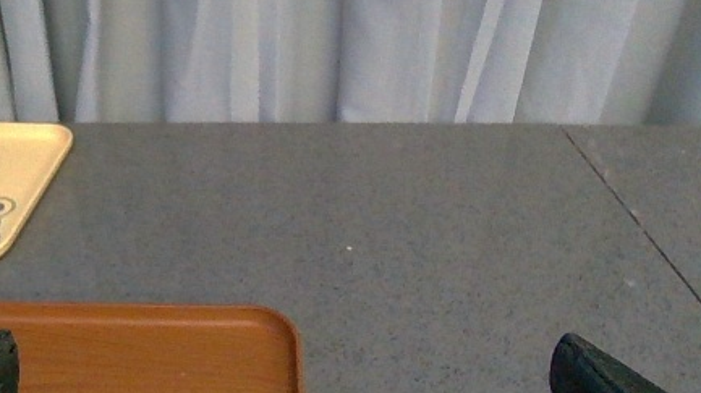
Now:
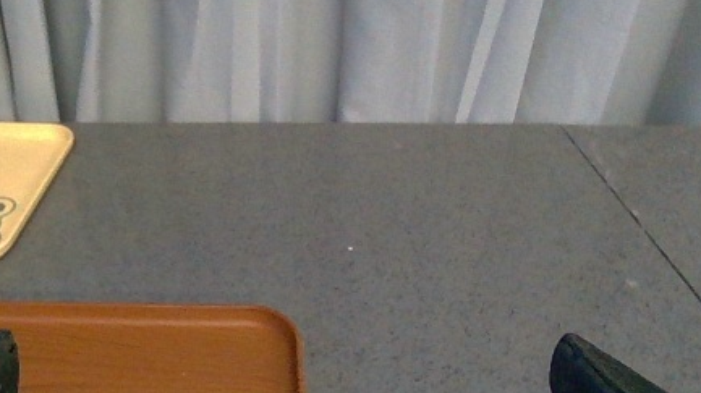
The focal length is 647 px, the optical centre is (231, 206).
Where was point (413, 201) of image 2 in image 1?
[412, 201]
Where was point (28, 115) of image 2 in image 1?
[27, 115]
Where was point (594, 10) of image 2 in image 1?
[593, 10]
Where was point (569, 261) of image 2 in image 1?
[568, 260]
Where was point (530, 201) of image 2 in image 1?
[529, 201]
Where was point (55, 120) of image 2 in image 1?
[54, 120]
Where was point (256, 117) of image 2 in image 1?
[255, 116]
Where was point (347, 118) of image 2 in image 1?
[346, 118]
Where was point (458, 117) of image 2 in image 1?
[458, 116]
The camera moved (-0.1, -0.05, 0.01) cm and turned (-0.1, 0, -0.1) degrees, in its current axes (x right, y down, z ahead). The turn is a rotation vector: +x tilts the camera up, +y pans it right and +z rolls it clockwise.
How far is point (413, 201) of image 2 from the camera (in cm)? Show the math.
Match in image 1: (412, 201)
Lens distortion: small
Without the rotation = (412, 201) rotated by (0.1, 0, 0.1) degrees = (412, 200)
Parallax in x = 412 − 413 = -1 px, too small to triangulate
Depth ≈ 56.2 cm
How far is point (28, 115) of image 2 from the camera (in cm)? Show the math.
Match in image 1: (27, 115)
Lens distortion: small
Without the rotation = (27, 115) rotated by (0.1, 0, 0.1) degrees = (27, 113)
Parallax in y = 113 − 115 = -2 px, too small to triangulate
Depth ≈ 70.3 cm
